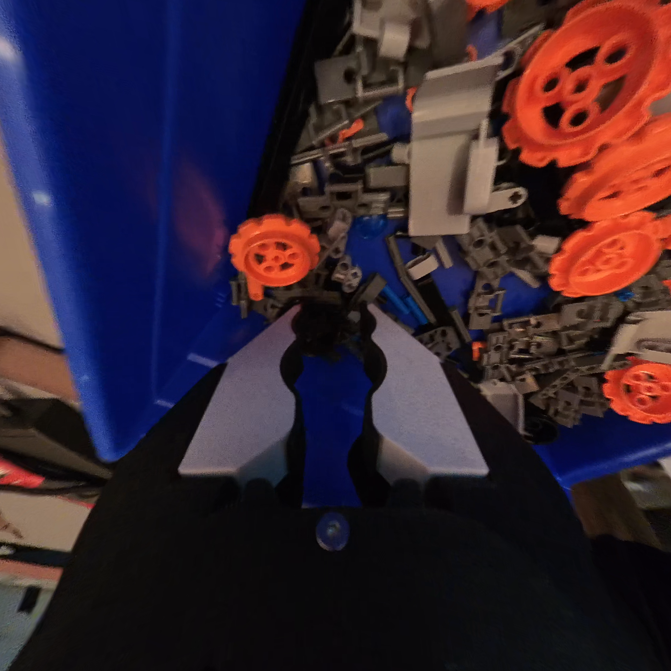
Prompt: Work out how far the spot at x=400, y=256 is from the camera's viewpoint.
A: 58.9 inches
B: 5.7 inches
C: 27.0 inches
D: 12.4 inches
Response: B: 5.7 inches

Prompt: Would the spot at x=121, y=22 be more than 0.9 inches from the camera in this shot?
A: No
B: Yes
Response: B: Yes

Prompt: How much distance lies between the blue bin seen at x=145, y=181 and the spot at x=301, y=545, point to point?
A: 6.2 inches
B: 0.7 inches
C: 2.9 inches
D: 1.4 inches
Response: C: 2.9 inches

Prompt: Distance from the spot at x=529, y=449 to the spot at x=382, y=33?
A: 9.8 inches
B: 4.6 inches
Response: B: 4.6 inches

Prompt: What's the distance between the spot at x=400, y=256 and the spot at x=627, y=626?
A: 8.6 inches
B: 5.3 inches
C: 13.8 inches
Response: C: 13.8 inches

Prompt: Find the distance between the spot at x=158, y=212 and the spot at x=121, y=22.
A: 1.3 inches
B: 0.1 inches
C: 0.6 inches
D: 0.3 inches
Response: A: 1.3 inches

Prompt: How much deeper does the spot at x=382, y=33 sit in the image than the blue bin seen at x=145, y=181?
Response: 0.9 inches

